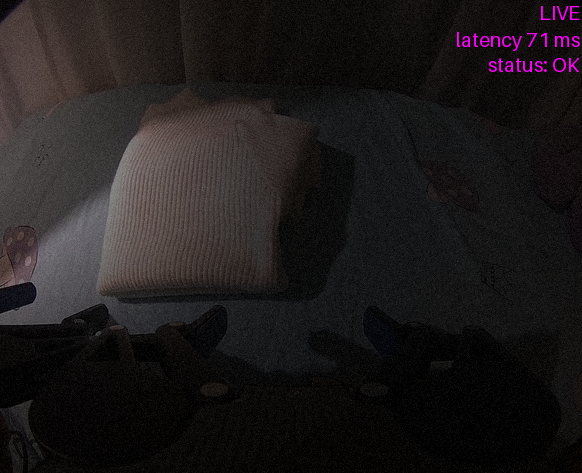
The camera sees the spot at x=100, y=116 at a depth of 383 mm.
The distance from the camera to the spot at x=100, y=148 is 338 mm.
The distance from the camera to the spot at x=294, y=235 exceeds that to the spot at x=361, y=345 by 50 mm.
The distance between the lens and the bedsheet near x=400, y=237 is 272 mm.
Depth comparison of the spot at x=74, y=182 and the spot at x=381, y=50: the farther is the spot at x=381, y=50.
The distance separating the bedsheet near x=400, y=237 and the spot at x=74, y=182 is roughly 459 mm.
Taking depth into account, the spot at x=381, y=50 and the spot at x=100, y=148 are 543 mm apart.
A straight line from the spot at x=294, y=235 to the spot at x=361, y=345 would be 124 mm long.
